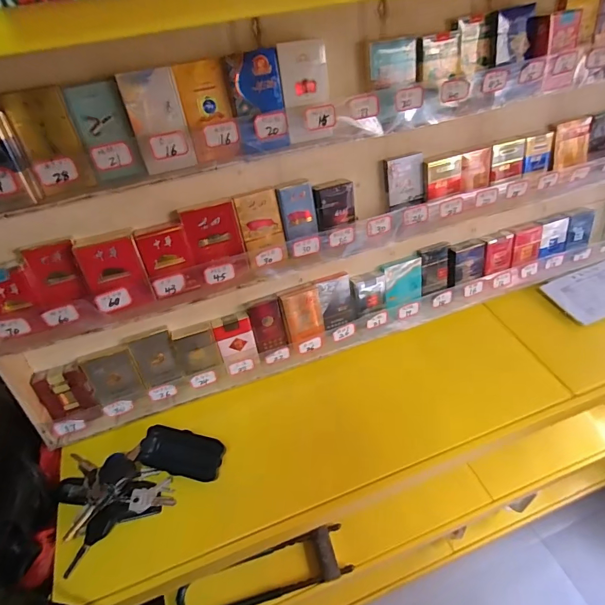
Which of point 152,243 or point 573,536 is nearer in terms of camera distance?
point 152,243

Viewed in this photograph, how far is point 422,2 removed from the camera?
1.578ft

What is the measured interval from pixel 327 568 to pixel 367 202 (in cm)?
71.1

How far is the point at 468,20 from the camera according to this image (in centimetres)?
50.0

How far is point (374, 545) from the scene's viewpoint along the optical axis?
2.723ft

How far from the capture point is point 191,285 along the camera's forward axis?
511 millimetres

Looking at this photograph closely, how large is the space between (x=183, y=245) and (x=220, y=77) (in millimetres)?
193

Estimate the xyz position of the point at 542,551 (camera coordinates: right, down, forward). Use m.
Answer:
(0.810, 0.841, 1.352)

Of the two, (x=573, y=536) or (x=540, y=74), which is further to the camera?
(x=573, y=536)

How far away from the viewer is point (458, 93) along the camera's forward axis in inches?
19.49

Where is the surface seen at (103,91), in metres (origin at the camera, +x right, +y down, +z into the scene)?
(-0.197, -0.209, 0.396)

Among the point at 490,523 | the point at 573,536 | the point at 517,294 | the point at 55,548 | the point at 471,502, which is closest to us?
the point at 55,548

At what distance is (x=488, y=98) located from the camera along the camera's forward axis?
51.3 cm

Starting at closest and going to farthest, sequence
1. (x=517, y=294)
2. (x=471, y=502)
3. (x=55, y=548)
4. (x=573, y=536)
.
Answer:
(x=55, y=548), (x=517, y=294), (x=471, y=502), (x=573, y=536)

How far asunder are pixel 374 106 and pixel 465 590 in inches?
61.65

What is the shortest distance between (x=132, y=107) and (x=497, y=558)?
1.679 m

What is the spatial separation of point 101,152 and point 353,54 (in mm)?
312

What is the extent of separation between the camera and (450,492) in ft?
2.908

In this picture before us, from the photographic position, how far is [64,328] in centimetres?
46.2

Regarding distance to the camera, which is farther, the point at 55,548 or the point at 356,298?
the point at 356,298

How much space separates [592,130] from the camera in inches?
25.85

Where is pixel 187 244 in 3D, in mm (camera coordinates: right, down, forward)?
(-143, -73, 499)

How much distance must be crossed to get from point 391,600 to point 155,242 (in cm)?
145.2
